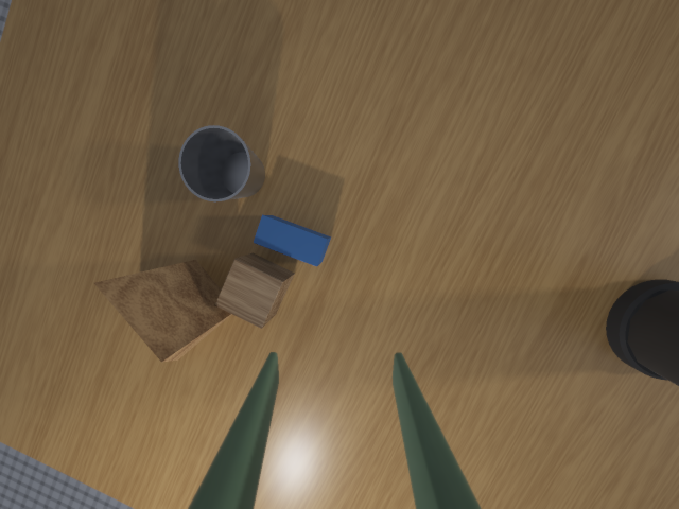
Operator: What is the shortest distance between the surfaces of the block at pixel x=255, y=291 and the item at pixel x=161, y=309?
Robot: 9 mm
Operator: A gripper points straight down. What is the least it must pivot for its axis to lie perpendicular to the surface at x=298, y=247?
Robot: 0°
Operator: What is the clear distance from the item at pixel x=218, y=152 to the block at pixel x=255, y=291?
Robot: 50 mm
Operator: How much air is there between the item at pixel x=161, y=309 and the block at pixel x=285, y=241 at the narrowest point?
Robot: 70 mm
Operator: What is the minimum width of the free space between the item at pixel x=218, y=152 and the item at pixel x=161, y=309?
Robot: 71 mm
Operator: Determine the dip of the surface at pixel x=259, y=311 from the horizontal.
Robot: 0°
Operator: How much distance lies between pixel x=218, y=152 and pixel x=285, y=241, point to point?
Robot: 107 mm
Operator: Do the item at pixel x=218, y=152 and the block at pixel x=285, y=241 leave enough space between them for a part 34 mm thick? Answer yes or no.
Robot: no
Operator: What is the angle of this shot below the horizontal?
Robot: 82°
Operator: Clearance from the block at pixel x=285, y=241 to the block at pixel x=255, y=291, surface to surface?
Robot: 17 mm
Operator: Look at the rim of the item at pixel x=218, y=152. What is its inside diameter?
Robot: 57 mm
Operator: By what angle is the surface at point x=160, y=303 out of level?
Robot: 90°
